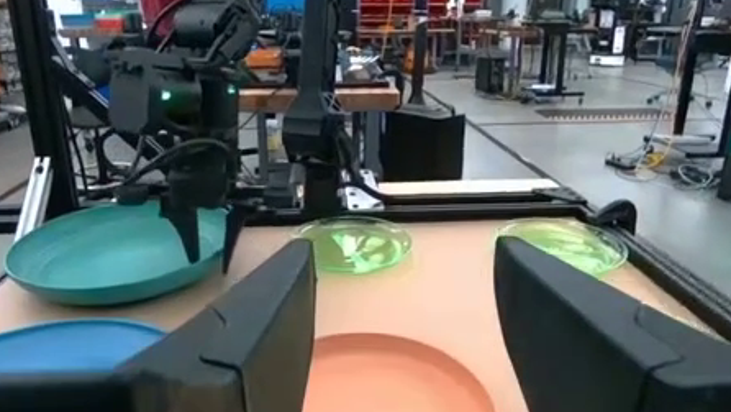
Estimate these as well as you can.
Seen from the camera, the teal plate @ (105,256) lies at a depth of 63.5 centimetres.
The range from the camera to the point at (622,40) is 495.7 centimetres.
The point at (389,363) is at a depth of 45.0 centimetres.
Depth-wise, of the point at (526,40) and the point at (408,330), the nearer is the point at (408,330).
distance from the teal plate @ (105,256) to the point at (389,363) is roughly 38.8 centimetres
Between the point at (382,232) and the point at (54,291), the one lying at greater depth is the point at (382,232).
